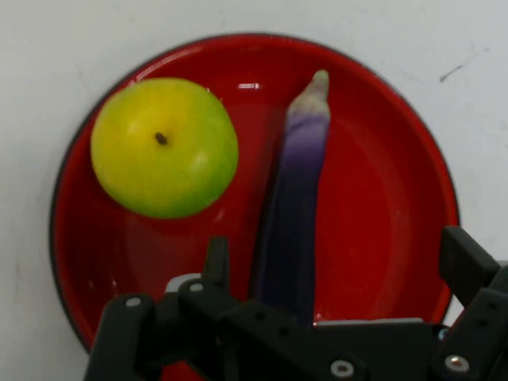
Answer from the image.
* **width (the apple):** 8.0 cm
* **the red plate/the apple closer to camera:** the apple
* **estimated depth of the eggplant:** 25.9 cm
